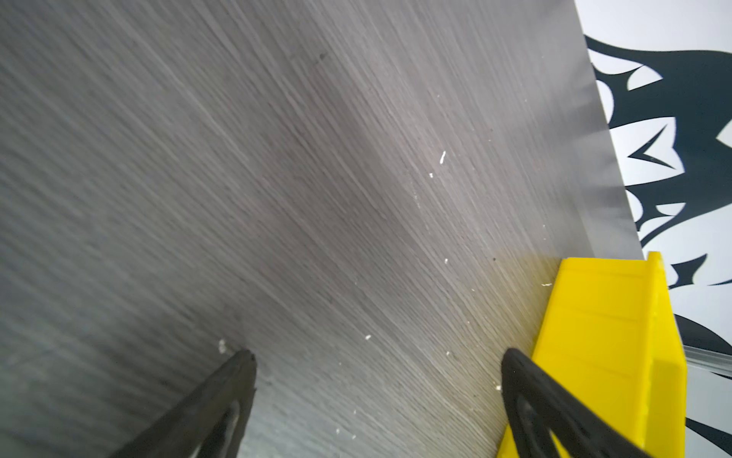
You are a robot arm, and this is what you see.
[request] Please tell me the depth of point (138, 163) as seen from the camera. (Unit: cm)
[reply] I'd estimate 8.6 centimeters.
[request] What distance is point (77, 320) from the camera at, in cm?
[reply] 7.6 centimeters or so.
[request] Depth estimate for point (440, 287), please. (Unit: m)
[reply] I'd say 0.170 meters.
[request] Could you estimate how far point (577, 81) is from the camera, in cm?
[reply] Roughly 35.5 centimeters from the viewpoint.
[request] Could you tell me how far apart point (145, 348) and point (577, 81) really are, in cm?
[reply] approx 50.7 centimeters
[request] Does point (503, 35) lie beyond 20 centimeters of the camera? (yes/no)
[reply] Yes.
